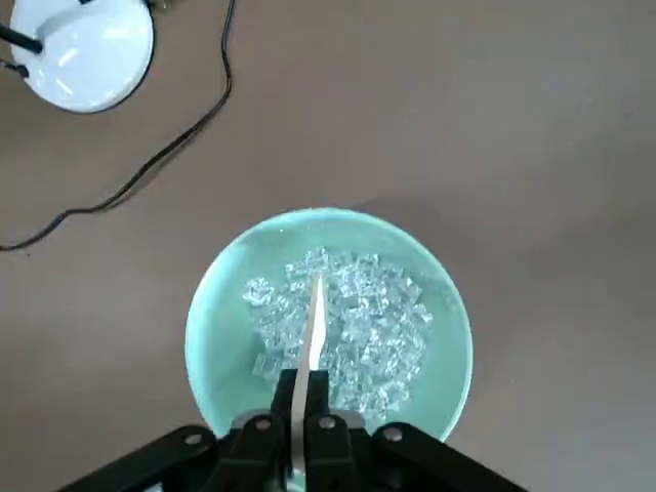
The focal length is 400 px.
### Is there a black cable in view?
Yes, there is.

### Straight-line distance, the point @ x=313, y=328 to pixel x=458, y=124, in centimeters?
25.1

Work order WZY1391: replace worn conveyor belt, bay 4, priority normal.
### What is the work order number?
WZY1391

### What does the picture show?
A black gripper holds a thin, pale pointed object over a mint green bowl of clear, shiny pieces, with a black cable and a round white object on a brownish surface.

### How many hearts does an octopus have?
An octopus has three hearts.

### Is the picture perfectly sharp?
No, it looks a little soft and lacks fine detail.

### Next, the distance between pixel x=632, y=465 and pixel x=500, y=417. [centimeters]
11.7

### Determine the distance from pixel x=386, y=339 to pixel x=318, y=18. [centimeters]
29.0

